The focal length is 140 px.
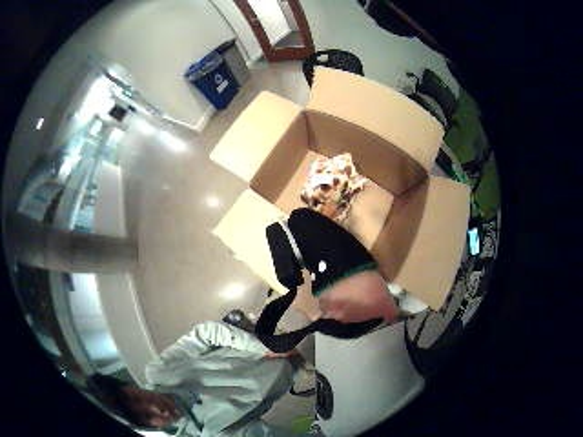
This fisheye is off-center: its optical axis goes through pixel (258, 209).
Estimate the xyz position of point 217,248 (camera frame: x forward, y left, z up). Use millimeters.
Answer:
(1288, 389, -378)

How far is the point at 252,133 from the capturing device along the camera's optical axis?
251 mm

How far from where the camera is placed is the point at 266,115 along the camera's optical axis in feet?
0.81

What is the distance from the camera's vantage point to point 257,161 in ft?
0.81

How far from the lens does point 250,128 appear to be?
9.90 inches

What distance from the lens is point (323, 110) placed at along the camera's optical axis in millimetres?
218

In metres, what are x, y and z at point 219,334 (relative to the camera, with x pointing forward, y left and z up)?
(0.396, 0.143, -0.461)

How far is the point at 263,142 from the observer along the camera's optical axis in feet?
0.81

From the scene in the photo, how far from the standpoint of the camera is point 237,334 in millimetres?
401

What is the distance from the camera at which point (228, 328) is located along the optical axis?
41.8 cm

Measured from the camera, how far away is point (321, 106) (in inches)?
8.56

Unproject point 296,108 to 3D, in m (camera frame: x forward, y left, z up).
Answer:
(0.241, -0.075, 0.203)
